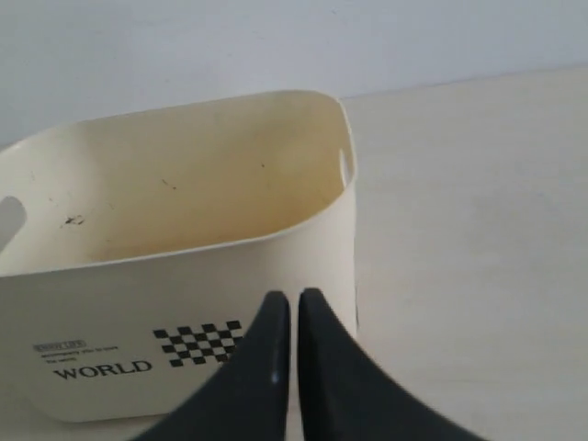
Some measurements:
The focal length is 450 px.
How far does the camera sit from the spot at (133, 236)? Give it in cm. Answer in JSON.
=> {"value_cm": 40.6}
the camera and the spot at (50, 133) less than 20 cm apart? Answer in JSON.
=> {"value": false}
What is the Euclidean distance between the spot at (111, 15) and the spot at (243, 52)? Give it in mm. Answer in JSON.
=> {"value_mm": 184}
